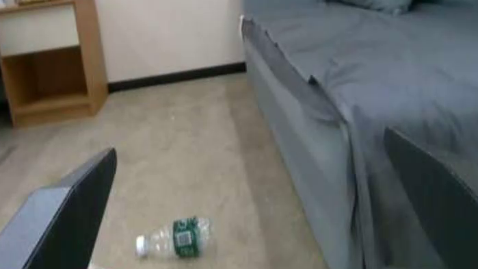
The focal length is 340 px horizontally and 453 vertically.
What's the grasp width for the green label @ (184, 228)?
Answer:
Approx. 5.8 cm.
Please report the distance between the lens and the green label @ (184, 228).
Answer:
Approx. 77.3 cm.
